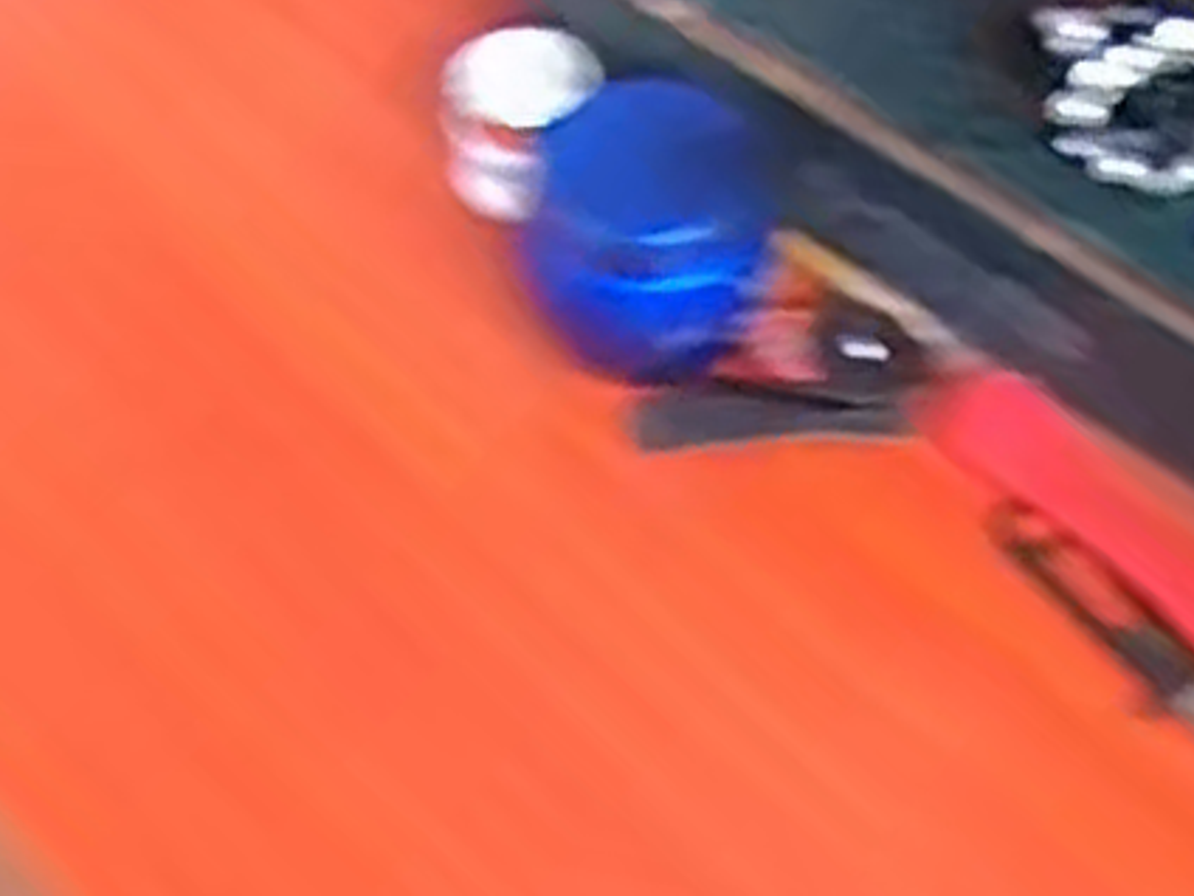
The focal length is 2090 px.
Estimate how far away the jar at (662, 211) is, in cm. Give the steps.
Opposite edges: (647, 75), (647, 384)
Real size ≈ 8.5 cm
Apparent size = 384 - 75 = 309 px
Distance from the camera = focal length × real size / apparent size = 2090 × 8.5 / 309 = 57.5 cm
